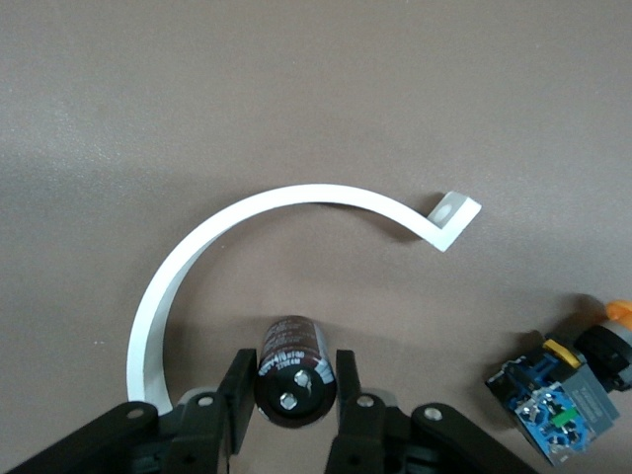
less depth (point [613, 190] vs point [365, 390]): point [365, 390]
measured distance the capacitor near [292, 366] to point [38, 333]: 123mm
